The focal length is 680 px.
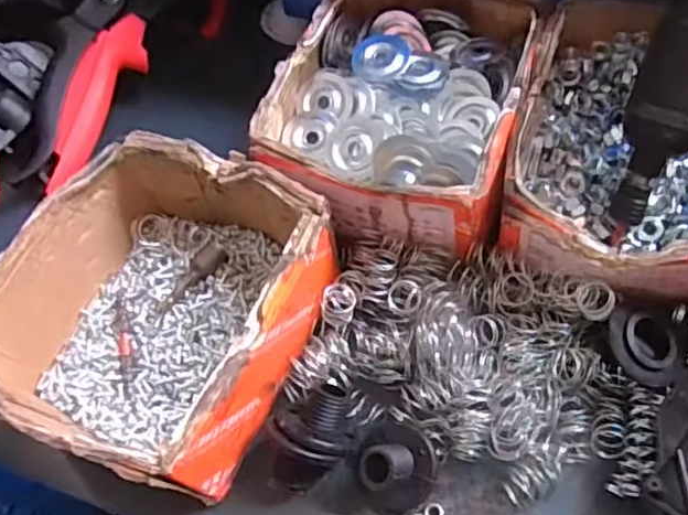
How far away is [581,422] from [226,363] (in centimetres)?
18.1

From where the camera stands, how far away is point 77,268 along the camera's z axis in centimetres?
40.4

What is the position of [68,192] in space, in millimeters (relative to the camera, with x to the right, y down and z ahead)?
(-145, -34, 383)

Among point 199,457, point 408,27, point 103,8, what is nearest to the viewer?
point 199,457

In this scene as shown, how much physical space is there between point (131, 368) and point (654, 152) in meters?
0.303

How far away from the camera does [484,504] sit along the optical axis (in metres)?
0.333

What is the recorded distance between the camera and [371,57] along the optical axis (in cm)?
42.7

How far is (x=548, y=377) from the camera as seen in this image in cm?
34.1

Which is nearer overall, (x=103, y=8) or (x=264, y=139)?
(x=264, y=139)

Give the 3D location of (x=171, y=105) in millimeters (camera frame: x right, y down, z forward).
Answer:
(-129, -114, 540)

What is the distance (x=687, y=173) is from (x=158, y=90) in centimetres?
37.2

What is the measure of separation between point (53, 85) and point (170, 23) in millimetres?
97

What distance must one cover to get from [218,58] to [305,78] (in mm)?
169

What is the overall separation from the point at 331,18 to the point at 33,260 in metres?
0.222

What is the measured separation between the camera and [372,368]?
1.201 ft

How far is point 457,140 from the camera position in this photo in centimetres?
39.2

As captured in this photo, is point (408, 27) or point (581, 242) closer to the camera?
point (581, 242)

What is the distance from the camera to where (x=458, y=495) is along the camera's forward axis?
0.338 meters

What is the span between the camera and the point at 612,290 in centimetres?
33.8

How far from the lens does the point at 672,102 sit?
1.060ft

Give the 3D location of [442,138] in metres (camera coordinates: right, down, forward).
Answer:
(0.058, -0.069, 0.395)

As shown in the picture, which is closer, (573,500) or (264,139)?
(573,500)

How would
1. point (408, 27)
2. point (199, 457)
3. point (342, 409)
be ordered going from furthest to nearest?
point (408, 27) > point (342, 409) > point (199, 457)
